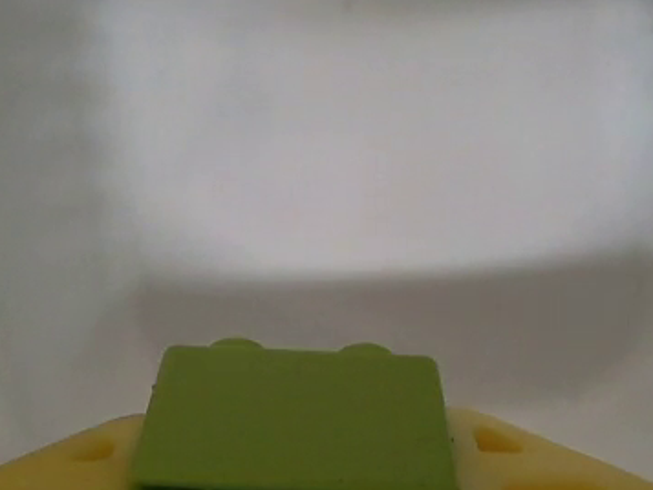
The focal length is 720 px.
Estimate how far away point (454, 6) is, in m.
0.171
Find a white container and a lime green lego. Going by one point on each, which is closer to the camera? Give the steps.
White container: at (443, 50), depth: about 17.2 cm
Lime green lego: at (293, 481), depth: about 6.9 cm
Compare the depths: 6.9 < 17.2
Closer: lime green lego
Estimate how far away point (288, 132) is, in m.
0.183
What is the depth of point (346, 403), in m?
0.077
